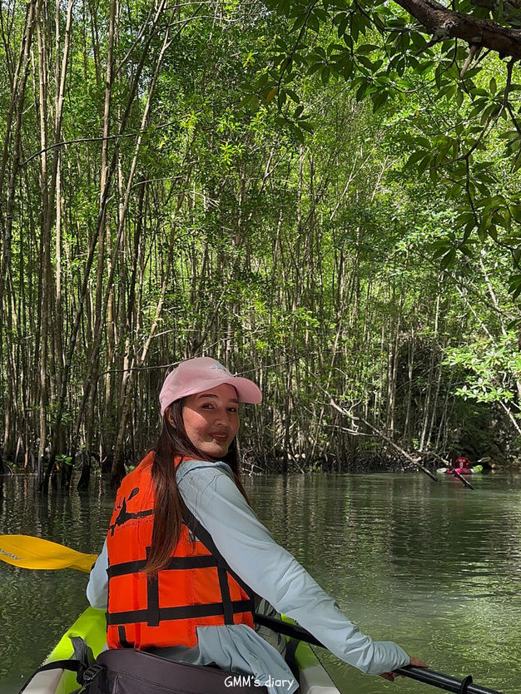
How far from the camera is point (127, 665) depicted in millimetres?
1555

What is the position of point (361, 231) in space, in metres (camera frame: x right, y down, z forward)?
(1.59, -1.81, 12.85)

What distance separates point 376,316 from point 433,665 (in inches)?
630

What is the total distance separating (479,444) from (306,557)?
50.5 feet

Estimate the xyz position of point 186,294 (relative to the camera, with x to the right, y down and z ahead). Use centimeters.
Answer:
(-97, -69, 1076)

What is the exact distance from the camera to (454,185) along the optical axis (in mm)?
2615

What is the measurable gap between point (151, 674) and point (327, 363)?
14.2m

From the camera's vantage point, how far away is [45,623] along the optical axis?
12.4ft

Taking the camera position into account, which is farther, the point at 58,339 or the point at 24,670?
the point at 58,339

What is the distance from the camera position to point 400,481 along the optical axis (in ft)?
44.2

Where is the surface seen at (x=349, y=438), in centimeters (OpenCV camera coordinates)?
(181, 186, 1664)

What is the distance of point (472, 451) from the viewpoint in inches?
786

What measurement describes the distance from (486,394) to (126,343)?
5.17m

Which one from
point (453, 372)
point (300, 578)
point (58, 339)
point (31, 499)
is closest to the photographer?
point (300, 578)

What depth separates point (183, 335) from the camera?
36.8 ft

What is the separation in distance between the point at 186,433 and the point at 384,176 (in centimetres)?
1438

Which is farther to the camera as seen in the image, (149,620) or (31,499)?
(31,499)

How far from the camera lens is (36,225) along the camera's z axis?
11.2 meters

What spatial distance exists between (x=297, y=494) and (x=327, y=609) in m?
8.69

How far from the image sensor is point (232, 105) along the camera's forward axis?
9.82 m

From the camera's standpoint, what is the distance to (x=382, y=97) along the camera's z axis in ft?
7.99

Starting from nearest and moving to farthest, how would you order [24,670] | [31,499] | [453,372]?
[24,670] < [31,499] < [453,372]

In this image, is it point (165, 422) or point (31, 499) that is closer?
point (165, 422)
